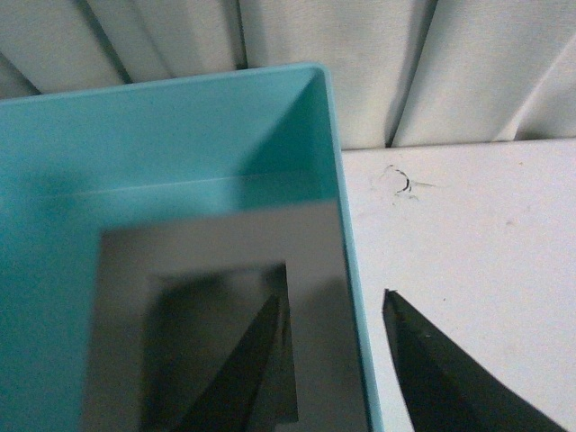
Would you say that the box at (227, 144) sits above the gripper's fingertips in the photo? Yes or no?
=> Yes.
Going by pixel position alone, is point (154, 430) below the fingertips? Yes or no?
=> Yes.
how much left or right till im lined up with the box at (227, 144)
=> Just about 5.5 cm left.
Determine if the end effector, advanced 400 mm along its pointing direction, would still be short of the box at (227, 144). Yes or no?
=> No.
